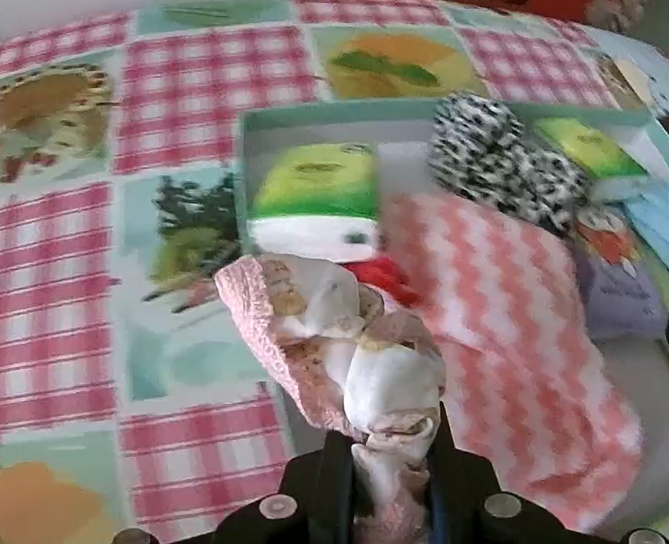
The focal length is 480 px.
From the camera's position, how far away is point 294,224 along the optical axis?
0.17m

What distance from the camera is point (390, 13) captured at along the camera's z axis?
334 mm

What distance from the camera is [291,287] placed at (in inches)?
4.00

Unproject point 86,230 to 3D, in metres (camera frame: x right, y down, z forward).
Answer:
(-0.123, -0.021, 0.212)

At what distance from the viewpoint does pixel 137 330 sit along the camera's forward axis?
0.19 metres

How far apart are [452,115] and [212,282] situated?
0.15 meters

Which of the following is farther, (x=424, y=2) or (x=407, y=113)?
(x=424, y=2)

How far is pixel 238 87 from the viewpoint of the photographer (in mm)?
270

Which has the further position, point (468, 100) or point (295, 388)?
point (468, 100)

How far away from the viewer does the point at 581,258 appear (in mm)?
208

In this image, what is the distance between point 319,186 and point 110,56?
0.21 meters

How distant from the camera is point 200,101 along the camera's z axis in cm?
26.1

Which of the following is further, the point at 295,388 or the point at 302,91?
the point at 302,91

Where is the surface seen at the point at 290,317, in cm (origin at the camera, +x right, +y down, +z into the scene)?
(-0.9, 1.0, 9.9)

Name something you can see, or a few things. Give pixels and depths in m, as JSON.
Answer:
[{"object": "teal tray", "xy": [308, 121], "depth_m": 0.233}]

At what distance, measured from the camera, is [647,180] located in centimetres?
23.4

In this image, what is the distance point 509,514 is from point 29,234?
24.0cm

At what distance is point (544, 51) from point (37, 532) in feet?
1.51
